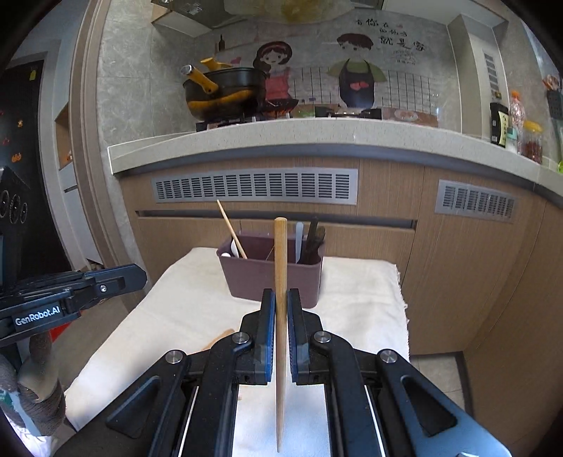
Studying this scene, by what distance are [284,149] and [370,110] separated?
0.330 meters

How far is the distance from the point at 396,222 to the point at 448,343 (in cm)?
58.4

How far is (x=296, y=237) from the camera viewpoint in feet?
1.318

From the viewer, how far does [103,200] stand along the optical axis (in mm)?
563

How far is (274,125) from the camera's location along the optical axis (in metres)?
0.400

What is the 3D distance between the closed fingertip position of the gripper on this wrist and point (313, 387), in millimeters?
207

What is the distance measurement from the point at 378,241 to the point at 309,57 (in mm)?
882

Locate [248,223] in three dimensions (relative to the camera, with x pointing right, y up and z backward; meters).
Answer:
(-0.082, 0.040, -0.557)

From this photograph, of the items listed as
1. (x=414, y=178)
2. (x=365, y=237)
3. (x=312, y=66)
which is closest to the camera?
(x=414, y=178)

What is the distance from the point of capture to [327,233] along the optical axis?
50.7cm

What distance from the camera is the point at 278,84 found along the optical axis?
83.4cm

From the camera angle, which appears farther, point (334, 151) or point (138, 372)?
point (334, 151)

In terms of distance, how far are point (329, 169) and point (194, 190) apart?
1.181ft

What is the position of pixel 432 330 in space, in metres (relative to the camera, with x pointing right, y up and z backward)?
(0.517, -0.313, -0.551)

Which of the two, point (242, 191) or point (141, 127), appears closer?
point (242, 191)

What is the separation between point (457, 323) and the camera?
20.04 inches

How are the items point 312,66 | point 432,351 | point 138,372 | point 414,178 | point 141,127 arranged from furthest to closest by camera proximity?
point 312,66
point 141,127
point 432,351
point 414,178
point 138,372

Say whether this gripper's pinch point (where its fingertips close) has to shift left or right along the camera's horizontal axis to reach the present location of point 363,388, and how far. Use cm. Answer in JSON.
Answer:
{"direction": "right", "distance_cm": 2.4}

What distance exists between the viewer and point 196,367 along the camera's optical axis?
0.066 meters

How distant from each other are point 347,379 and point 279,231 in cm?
7.4

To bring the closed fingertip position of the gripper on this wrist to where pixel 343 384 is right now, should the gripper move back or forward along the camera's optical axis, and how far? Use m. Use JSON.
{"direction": "back", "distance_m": 0.076}

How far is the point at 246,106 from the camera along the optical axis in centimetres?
63.1

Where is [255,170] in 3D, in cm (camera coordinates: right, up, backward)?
(-5.6, 15.8, -48.2)

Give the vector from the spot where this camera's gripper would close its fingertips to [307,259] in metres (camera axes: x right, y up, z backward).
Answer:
(0.049, -0.002, -0.268)

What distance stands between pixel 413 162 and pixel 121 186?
91.3 cm

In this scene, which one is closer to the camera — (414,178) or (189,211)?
(414,178)

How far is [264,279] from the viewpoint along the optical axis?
375 mm
